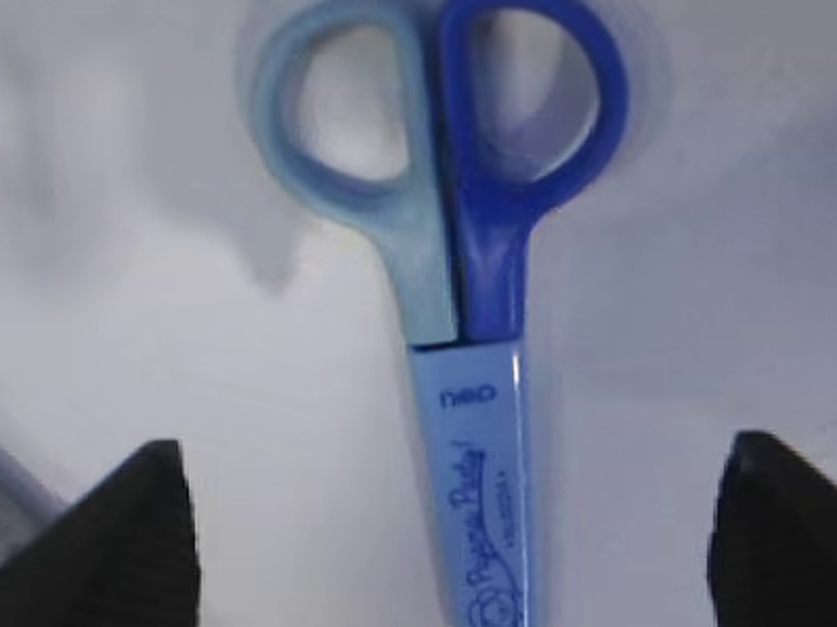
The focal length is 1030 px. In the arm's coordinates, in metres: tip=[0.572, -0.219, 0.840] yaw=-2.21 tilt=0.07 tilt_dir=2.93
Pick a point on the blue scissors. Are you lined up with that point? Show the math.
Blue scissors: at (458, 313)
Spot straight below the gripper: (440, 303)
Offset right in the picture ≈ 0.003 m
Offset up in the picture ≈ -0.003 m
Picture right, in the arm's axes = (cos(yaw), sin(yaw)) = (cos(-2.21), sin(-2.21)) = (-0.597, -0.803)
Picture up, in the arm's axes = (-sin(yaw), cos(yaw)) = (0.803, -0.597)
Move = offset right × picture right + offset up × picture up = 0.003 × (-0.597, -0.803) + (-0.003) × (0.803, -0.597) = (-0.004, -0.001) m
New position = tip + move = (0.572, -0.219) + (-0.004, -0.001) = (0.568, -0.220) m
Length of the move = √((-0.004)² + (-0.001)²) = 0.004 m
Lined up (within 0.02 m)? 0.004 < 0.02, so yes
